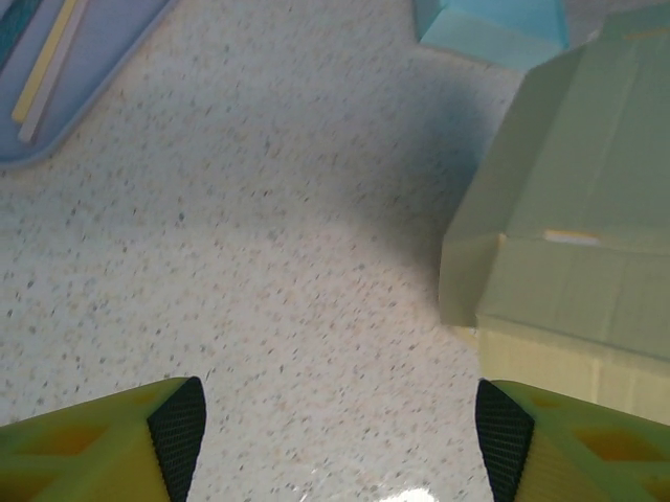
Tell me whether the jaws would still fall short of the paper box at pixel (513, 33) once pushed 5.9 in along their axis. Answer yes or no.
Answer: yes
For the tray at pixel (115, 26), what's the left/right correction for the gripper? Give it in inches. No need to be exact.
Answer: left: 6 in
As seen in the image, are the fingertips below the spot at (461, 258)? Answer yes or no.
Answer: yes
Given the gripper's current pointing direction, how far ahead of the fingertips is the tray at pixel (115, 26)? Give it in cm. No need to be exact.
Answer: 25 cm
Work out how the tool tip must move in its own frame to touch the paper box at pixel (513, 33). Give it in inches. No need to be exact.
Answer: right: 6 in, up: 3 in, forward: 15 in
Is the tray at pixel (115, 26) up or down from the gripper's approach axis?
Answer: up
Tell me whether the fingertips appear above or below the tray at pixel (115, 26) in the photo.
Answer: below
